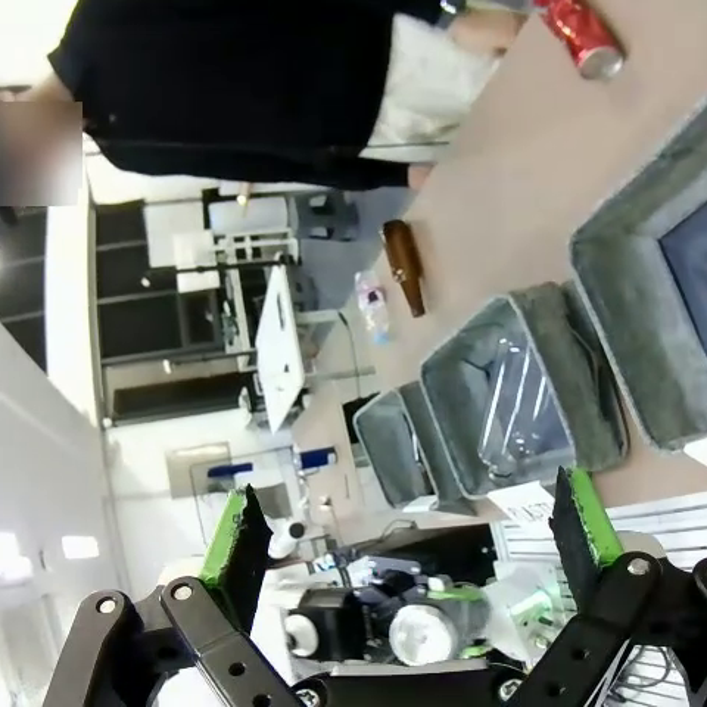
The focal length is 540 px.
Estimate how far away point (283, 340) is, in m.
2.330
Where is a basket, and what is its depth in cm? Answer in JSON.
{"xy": [616, 255], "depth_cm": 48.5}
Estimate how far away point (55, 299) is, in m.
5.174
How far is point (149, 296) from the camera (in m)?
5.771
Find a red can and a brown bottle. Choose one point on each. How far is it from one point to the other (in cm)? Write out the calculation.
Red can: pixel (579, 37), depth ≈ 46.0 cm
Brown bottle: pixel (405, 264), depth ≈ 97.9 cm
Difference across the image ≈ 22.9 cm
Depth difference = 97.9 - 46.0 = 51.9 cm
Straight-line distance = sqrt(difference across the image^2 + depth difference^2) = sqrt(22.9^2 + 51.9^2) = 56.7 cm
